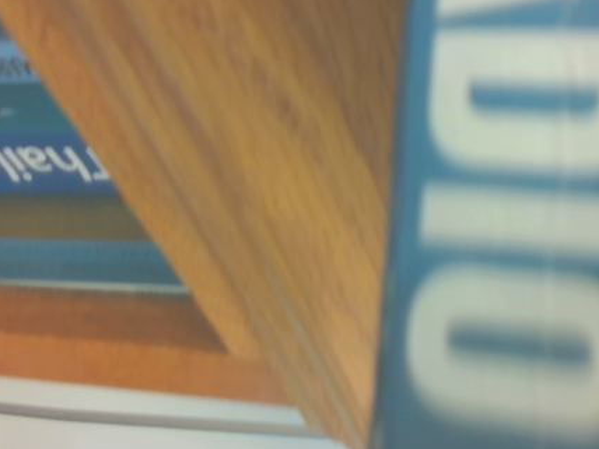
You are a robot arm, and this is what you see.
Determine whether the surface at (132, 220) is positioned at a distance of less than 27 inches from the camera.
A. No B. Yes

B

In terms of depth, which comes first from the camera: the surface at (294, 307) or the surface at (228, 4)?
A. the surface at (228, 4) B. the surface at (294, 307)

A

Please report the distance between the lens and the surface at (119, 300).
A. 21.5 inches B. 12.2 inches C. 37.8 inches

B

